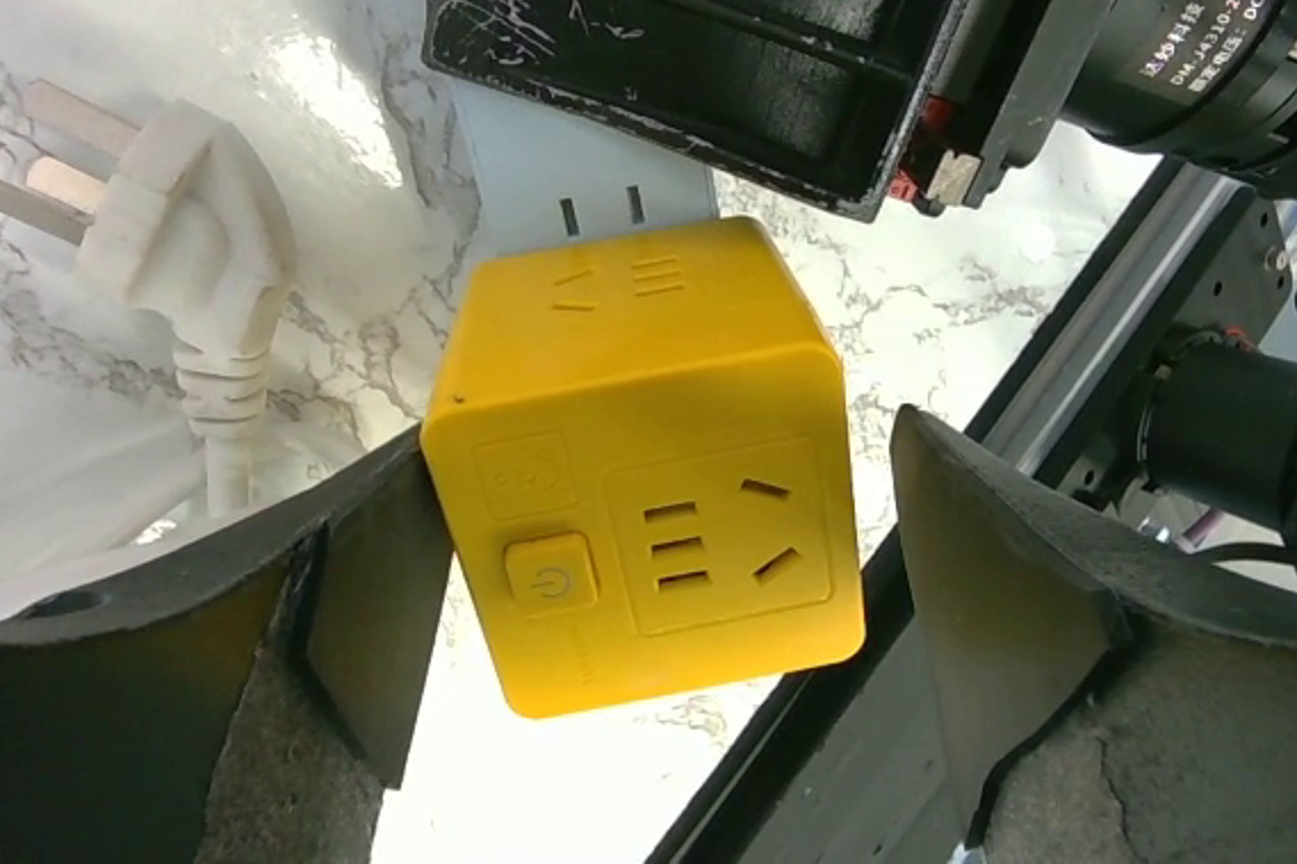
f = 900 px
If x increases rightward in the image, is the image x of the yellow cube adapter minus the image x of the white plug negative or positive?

Positive.

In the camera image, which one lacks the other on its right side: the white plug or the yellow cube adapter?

The yellow cube adapter.

